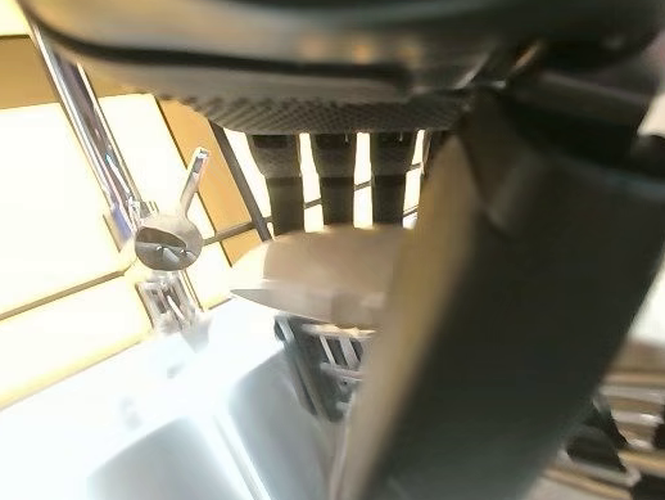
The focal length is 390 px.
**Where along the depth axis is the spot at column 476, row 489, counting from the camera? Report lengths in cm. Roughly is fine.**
Estimated at 8 cm.

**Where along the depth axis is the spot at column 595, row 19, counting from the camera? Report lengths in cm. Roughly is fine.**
Estimated at 5 cm.

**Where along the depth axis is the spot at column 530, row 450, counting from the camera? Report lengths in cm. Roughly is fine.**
Estimated at 7 cm.

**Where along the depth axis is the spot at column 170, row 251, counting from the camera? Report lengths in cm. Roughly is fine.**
Estimated at 29 cm.

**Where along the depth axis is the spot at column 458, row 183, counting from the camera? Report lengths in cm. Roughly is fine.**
Estimated at 6 cm.

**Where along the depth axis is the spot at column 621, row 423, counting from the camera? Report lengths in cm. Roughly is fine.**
Estimated at 9 cm.

